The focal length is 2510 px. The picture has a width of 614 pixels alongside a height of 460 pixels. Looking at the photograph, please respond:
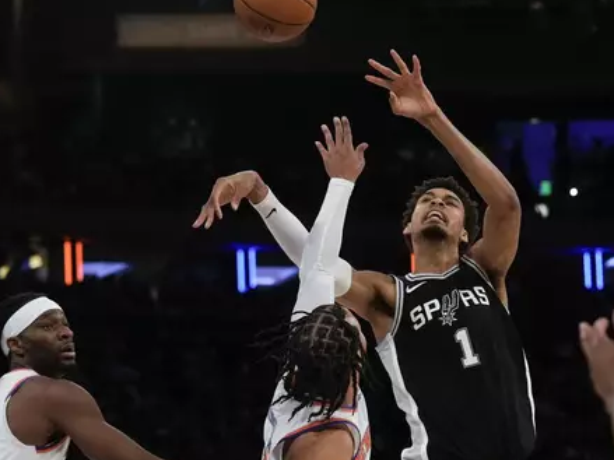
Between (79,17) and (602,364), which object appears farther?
(79,17)

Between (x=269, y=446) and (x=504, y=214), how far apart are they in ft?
4.83

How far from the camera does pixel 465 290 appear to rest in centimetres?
883

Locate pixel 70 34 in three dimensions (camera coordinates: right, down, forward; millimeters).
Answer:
(-2842, -2355, 30229)

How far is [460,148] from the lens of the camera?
872 cm

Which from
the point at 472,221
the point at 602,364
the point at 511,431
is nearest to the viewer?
the point at 602,364

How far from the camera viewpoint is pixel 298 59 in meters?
30.5

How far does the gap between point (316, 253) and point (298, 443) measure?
118cm

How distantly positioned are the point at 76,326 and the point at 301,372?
1836 cm

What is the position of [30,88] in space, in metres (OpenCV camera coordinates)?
(-3.33, -1.70, 30.27)

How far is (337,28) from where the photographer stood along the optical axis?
30.1 metres

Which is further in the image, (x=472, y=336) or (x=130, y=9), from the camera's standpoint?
(x=130, y=9)

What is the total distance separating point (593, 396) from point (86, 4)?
8928 millimetres

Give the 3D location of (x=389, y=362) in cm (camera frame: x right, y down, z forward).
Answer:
(29, 47, 881)

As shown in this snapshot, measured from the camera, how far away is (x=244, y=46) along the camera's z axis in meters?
30.3

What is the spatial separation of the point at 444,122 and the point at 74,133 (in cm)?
2196

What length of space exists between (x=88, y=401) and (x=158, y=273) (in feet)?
71.3

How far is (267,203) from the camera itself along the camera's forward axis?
9.24 meters

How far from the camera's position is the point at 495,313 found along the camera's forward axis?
8776mm

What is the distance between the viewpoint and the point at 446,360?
338 inches

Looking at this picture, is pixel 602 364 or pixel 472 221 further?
pixel 472 221

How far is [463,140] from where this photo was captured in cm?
871

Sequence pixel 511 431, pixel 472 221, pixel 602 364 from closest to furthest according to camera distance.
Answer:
pixel 602 364, pixel 511 431, pixel 472 221
